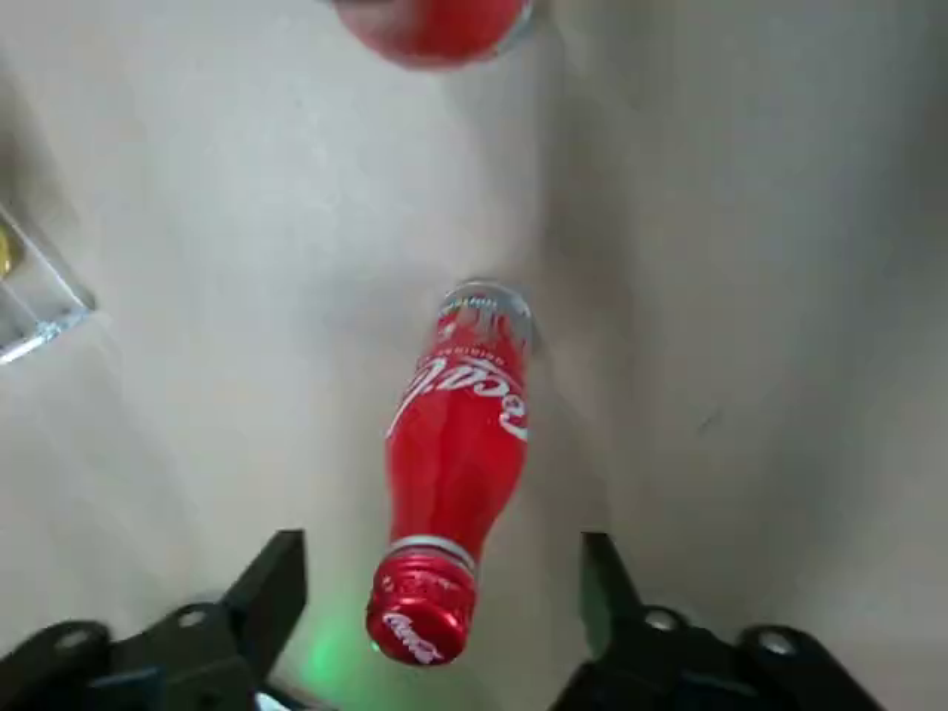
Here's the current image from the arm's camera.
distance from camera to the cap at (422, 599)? It's roughly 5.7 in from the lens.
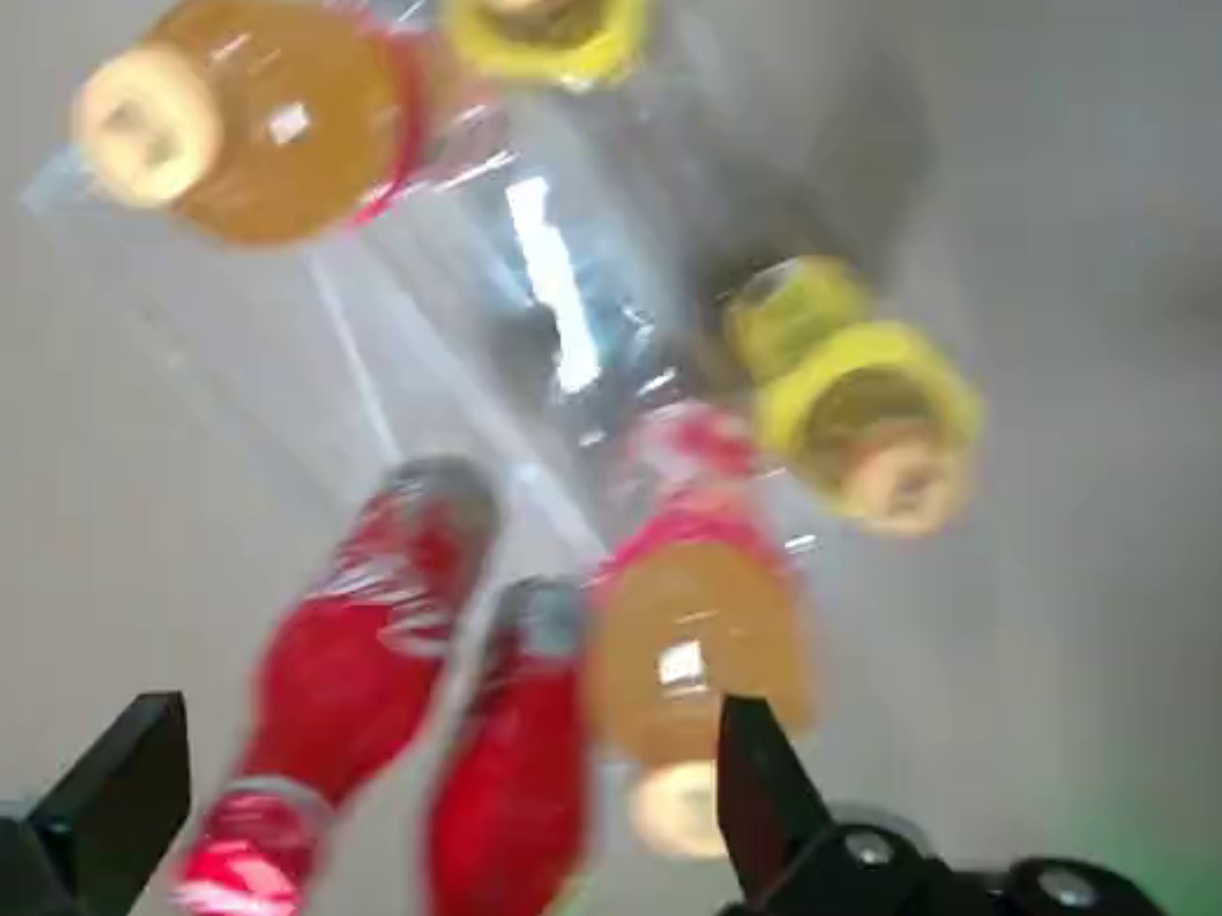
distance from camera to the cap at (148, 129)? It's roughly 7.1 in from the lens.
